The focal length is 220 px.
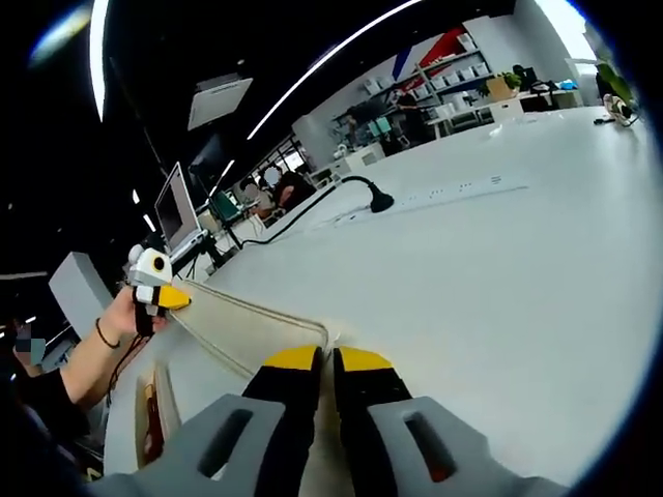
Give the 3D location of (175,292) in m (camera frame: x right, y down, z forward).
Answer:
(-0.212, 0.062, 0.245)

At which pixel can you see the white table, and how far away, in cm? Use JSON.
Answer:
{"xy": [497, 269], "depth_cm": 10.8}

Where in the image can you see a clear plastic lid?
(246,327)

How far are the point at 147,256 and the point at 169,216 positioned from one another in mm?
497

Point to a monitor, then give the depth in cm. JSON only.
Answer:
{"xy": [177, 206], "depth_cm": 59.0}

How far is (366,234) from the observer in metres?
0.266

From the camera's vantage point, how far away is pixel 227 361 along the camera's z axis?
0.157m

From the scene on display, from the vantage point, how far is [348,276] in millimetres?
203

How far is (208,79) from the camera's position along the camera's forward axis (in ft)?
6.409

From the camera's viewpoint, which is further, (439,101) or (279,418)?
(439,101)

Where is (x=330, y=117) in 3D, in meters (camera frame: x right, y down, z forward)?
(0.060, -3.341, 4.908)

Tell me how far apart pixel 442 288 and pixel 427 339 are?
0.039 meters

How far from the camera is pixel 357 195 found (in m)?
0.468

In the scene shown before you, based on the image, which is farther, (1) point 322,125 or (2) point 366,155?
(1) point 322,125

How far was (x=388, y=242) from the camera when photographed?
21.7cm

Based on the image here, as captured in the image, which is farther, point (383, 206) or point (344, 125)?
point (344, 125)

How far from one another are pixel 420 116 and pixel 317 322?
4479 millimetres

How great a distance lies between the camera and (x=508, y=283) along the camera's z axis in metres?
0.095

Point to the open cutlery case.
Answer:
[152,419]

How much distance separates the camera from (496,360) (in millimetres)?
66

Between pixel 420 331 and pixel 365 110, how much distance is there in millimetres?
4044

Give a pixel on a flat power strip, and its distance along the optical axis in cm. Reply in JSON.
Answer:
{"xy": [457, 192], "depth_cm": 22.7}
